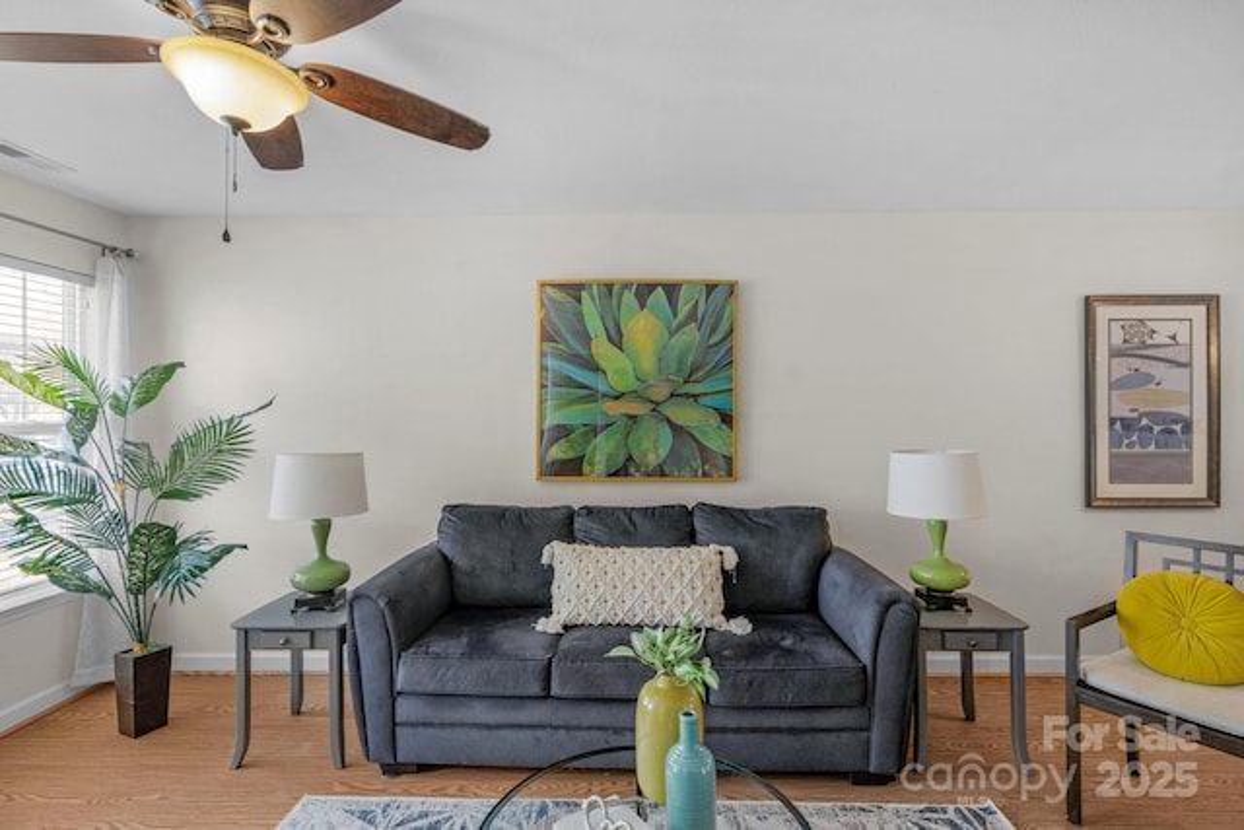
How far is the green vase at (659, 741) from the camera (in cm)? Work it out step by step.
Edge pixels: (662, 673), (662, 805)
Physical size ≈ 32.6 cm
Apparent size = 805 - 673 = 132 px
Focal length ≈ 630 px
Distance from the camera = focal length * physical size / apparent size = 630 * 32.6 / 132 = 155.6 cm
